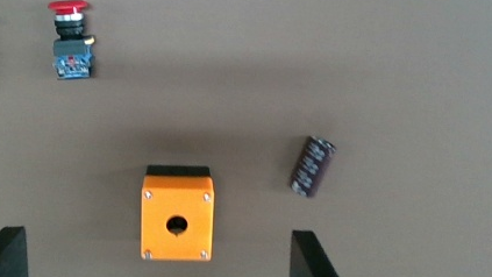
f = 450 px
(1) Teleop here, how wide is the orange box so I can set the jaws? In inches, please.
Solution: About 2.8 inches, judging by the image.
